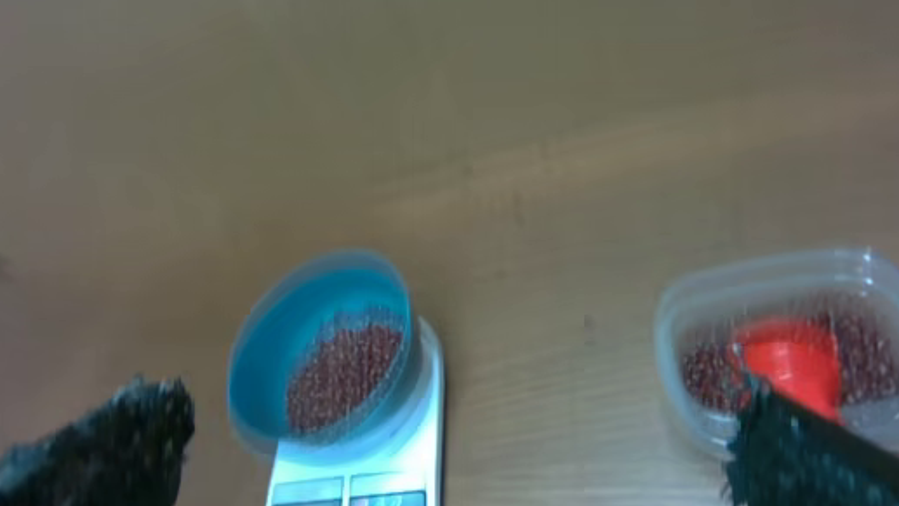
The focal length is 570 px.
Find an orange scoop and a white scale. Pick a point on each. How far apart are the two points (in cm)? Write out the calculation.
Orange scoop: pixel (788, 348), depth ≈ 37.0 cm
White scale: pixel (366, 480), depth ≈ 45.0 cm
Gap across the image ≈ 31.9 cm
Depth gap = 45.0 − 37.0 = 8.0 cm
Total distance = √(gap across the image² + depth gap²) = √(31.9² + 8.0²) = 32.9 cm
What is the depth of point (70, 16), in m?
0.580
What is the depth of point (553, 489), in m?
0.417
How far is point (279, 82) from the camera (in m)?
0.628
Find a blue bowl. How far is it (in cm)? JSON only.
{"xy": [346, 280], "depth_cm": 52.3}
